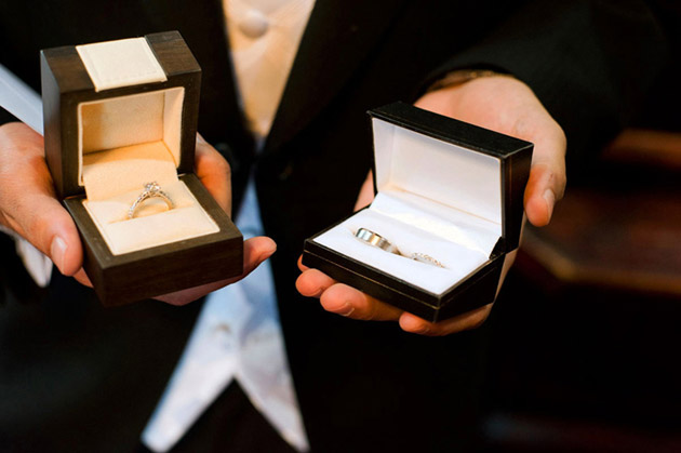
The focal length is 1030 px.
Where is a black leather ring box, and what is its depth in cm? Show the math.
Location: (430, 215)
Endpoints: (374, 295), (489, 131)
Span in pixels = sqrt((489 - 374)^2 + (295 - 131)^2) = 200 px
Actual span: about 8.8 cm
Distance = focal length * actual span / span in pixels = 1030 * 8.8 / 200 = 45.3 cm
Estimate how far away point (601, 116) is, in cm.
51.5
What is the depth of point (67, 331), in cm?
51.3
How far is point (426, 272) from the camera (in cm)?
43.7
